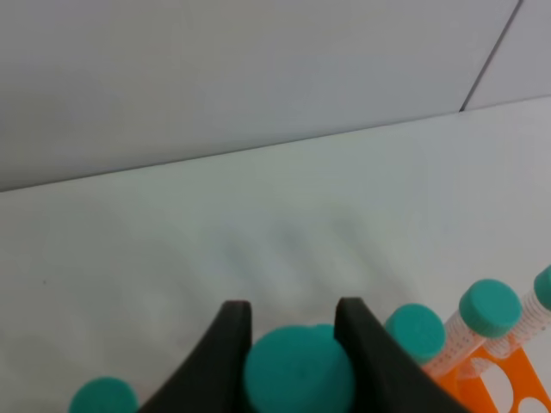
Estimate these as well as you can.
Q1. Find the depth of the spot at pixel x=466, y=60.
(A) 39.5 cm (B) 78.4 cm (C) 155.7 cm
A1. (A) 39.5 cm

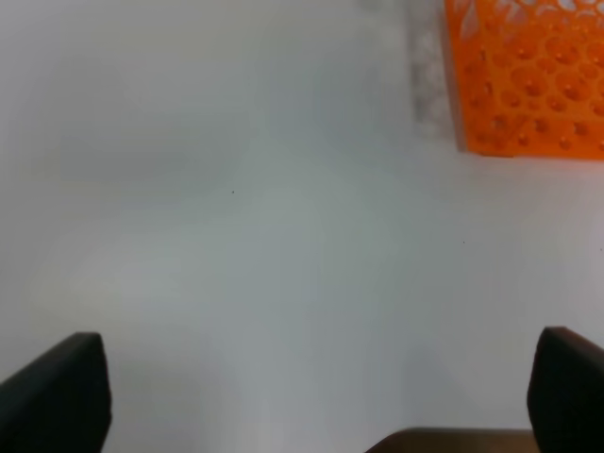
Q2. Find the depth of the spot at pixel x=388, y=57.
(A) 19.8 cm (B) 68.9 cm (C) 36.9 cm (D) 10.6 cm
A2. (C) 36.9 cm

